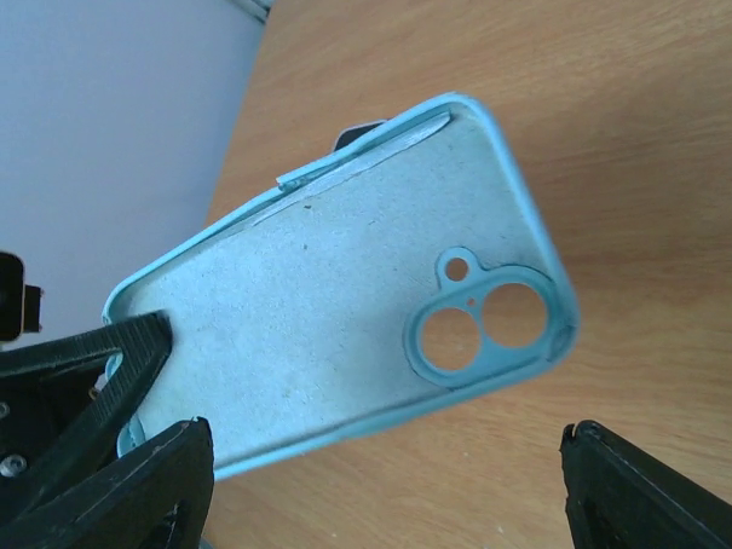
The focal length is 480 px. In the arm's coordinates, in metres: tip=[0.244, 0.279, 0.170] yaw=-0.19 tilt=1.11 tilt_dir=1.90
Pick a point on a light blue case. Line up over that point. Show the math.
Light blue case: at (299, 301)
Spot straight below the gripper: (657, 477)
Error right in the picture ≈ -0.037 m
Error up in the picture ≈ 0.043 m
Picture right, in the arm's axes = (cos(yaw), sin(yaw)) = (cos(-0.19), sin(-0.19)) = (0.982, -0.189)
Picture up, in the arm's axes = (-sin(yaw), cos(yaw)) = (0.189, 0.982)
Move = error right × picture right + error up × picture up = -0.037 × (0.982, -0.189) + 0.043 × (0.189, 0.982) = (-0.028, 0.049) m
Target = tip + move = (0.244, 0.279) + (-0.028, 0.049) = (0.216, 0.328) m
Length of the move = √((-0.028)² + 0.049²) = 0.056 m
Lined up before moving (within 0.02 m)? 0.056 ≥ 0.02, so no
